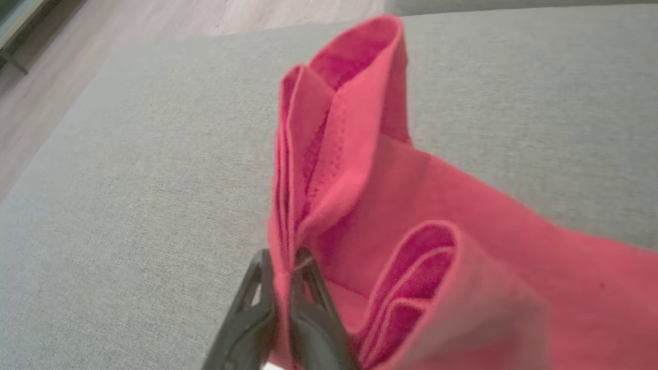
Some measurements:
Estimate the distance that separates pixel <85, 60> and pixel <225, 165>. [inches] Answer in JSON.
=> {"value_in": 61.0}
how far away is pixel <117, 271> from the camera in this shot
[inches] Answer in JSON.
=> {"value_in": 10.0}
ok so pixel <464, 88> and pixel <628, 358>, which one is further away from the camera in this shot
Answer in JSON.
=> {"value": "pixel <464, 88>"}
